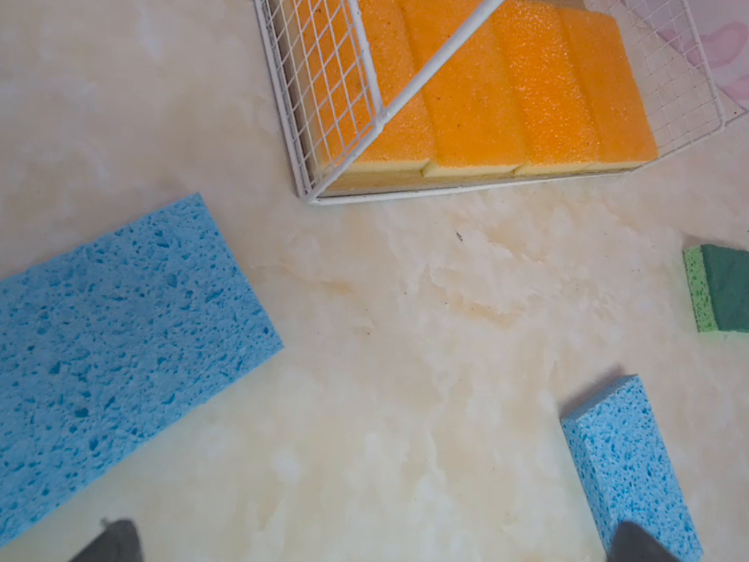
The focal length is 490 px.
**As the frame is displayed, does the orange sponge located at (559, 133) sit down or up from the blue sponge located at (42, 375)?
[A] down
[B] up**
B

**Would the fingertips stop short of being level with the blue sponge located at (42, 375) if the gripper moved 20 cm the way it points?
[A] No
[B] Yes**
A

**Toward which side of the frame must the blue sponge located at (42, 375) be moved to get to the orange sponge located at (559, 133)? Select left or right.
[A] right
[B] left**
A

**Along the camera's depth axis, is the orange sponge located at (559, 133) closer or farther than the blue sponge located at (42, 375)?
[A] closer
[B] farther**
B

